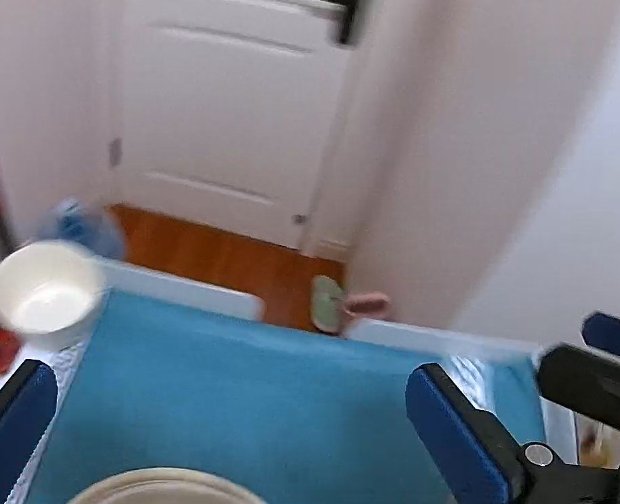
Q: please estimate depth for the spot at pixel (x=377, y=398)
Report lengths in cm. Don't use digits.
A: forty-two centimetres
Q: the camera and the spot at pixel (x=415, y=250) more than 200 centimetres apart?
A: no
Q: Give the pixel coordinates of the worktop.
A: (x=274, y=408)
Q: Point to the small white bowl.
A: (x=46, y=296)
